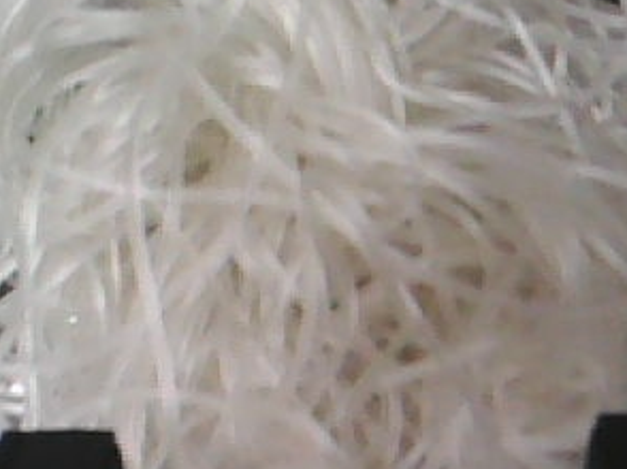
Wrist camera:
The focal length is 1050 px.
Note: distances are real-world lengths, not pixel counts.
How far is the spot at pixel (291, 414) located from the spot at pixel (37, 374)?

Around 0.045 m.

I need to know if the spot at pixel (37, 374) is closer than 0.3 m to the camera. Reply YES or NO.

YES.

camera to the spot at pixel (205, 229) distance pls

Around 0.173 m.

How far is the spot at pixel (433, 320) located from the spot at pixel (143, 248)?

Around 0.055 m.

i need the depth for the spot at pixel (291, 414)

Around 0.173 m.

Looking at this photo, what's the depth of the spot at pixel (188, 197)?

Around 0.171 m.

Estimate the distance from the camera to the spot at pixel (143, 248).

Around 0.171 m.

